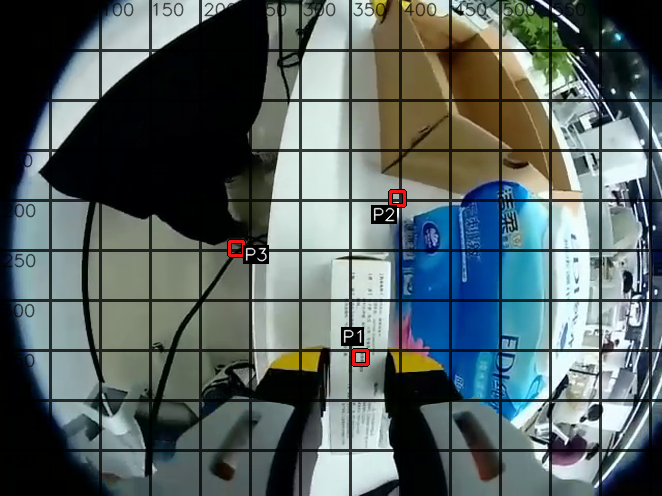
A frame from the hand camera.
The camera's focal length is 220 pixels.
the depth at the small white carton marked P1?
9.3 cm
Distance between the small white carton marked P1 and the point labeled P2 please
13.6 cm
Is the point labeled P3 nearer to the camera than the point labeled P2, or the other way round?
The point labeled P2
